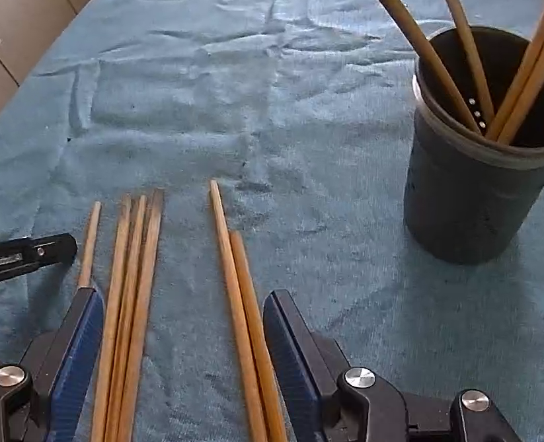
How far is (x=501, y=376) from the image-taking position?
17.7cm

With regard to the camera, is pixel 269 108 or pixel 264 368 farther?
pixel 269 108

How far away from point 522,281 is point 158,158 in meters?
0.259

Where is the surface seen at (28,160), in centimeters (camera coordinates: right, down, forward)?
(-21.8, -5.3, 31.5)

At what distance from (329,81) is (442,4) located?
16.6 cm

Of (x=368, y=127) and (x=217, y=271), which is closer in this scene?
(x=217, y=271)

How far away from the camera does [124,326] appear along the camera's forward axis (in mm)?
221

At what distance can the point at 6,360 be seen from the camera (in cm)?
21.6

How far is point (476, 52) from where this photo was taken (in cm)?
16.4

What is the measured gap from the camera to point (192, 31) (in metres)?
0.374

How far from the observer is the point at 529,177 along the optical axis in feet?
0.457

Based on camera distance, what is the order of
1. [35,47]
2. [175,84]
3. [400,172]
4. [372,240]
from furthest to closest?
[35,47] → [175,84] → [400,172] → [372,240]

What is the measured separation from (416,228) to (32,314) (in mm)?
248

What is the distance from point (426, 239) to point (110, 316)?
0.615 ft

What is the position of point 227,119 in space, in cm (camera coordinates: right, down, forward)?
(-3.2, -7.6, 29.7)

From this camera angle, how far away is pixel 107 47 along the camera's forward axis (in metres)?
0.393

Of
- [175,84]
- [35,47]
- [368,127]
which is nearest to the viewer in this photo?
[368,127]

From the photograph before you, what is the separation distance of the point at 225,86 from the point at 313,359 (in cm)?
27.3

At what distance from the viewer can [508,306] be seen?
195 millimetres

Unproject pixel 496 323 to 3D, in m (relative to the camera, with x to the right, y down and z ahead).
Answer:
(0.125, 0.056, 0.192)

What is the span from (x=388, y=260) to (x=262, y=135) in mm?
126

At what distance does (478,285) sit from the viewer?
0.671 feet
